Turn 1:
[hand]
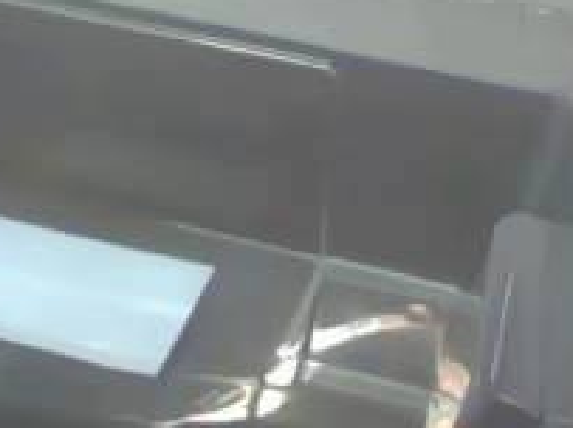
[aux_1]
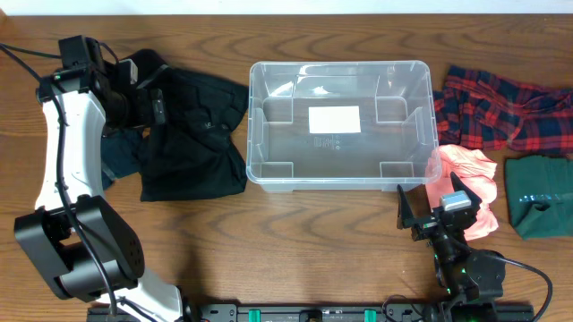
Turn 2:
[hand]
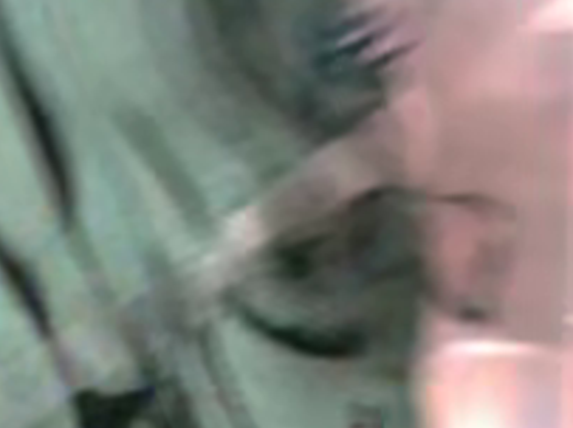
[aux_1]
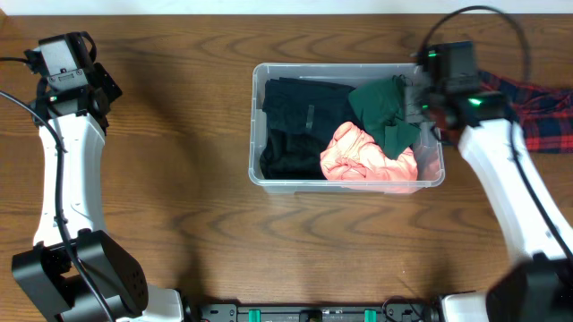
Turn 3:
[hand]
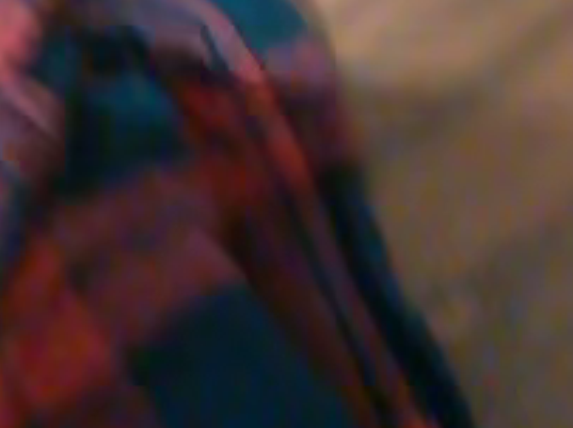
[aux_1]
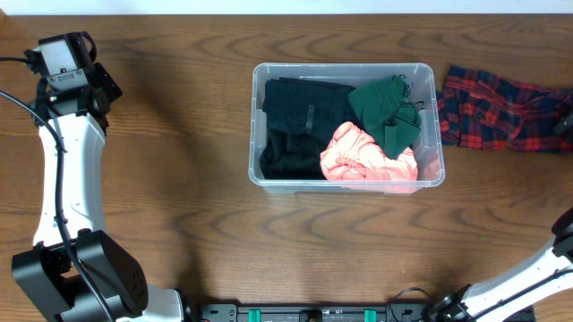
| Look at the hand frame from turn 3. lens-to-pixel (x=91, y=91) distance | 5.5in. |
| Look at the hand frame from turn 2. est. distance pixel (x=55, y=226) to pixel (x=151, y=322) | 1.1in. |
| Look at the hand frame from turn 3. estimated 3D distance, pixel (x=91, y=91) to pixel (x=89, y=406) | 1.9in. |
